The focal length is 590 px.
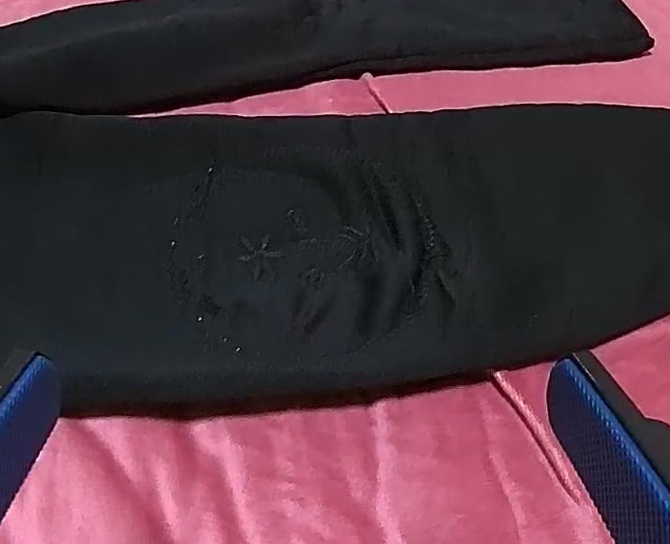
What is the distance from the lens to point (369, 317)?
0.280 metres

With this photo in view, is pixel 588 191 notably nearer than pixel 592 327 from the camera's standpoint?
No

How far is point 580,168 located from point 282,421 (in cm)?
23.6

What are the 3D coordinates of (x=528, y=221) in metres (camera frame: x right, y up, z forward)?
(0.109, 0.026, 0.316)

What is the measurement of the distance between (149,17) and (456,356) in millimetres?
324

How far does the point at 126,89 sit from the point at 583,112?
0.321 meters

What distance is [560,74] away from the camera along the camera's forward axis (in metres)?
0.433

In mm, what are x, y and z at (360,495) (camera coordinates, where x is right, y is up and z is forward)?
(11, -95, 236)

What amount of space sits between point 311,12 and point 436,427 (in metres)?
0.323

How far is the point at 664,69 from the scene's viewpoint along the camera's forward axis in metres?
0.450

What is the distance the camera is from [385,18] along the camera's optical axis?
430 mm

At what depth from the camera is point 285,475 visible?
0.790 feet

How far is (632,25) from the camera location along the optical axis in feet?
1.500

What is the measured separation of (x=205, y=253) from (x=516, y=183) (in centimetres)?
18.4

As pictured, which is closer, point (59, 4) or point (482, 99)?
point (482, 99)

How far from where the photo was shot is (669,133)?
0.370 meters

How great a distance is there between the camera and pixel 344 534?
0.225 meters

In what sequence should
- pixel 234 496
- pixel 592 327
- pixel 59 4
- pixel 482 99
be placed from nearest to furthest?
1. pixel 234 496
2. pixel 592 327
3. pixel 482 99
4. pixel 59 4

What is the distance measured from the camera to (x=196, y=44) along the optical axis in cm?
38.4

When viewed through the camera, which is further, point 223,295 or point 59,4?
point 59,4

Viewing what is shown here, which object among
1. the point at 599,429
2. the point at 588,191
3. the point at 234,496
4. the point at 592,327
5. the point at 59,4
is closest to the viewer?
the point at 599,429

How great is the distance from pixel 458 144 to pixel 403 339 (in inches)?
5.63

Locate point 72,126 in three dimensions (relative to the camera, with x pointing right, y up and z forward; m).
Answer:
(-0.173, 0.093, 0.350)
